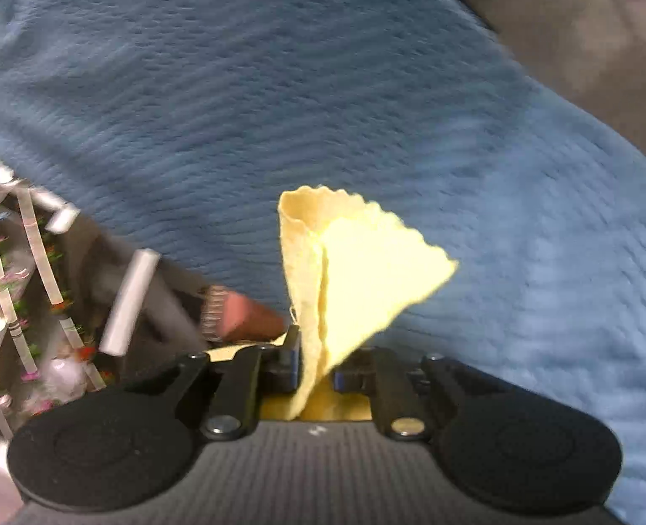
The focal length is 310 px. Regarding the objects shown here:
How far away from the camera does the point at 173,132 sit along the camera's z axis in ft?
0.72

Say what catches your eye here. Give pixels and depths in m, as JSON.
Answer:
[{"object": "folded yellow cloth", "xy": [357, 278], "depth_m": 0.100}]

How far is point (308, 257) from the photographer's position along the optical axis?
0.347ft

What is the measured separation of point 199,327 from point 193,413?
0.98 meters

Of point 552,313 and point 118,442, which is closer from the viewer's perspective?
point 118,442

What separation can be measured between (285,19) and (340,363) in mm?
198

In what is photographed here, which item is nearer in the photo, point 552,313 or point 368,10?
point 552,313

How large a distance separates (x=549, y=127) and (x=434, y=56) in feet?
0.29

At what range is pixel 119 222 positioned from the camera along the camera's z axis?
28.5cm

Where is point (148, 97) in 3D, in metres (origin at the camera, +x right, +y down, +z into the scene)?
(-0.139, -0.132, 0.198)

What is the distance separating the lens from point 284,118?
20.8cm

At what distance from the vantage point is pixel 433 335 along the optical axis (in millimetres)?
192

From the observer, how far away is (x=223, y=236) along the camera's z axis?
282 mm

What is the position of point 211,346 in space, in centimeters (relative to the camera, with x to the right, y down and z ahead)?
(-35.1, 26.4, 91.9)

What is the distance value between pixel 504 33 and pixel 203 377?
1344 millimetres

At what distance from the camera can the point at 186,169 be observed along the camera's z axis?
240 millimetres

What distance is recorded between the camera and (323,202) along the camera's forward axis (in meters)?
0.12

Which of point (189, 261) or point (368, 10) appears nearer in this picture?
point (368, 10)
